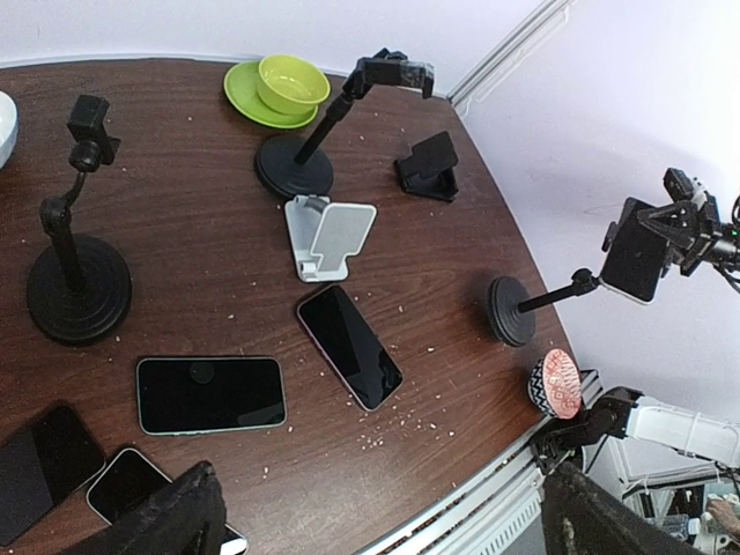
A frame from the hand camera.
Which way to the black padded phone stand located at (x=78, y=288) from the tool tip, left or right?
Left.

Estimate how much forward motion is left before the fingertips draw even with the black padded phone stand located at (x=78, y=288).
7.6 inches.

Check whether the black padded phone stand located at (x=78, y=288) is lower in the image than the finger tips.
No.

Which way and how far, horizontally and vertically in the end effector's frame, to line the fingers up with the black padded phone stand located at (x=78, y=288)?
11.0 inches to the left / 1.2 inches down.

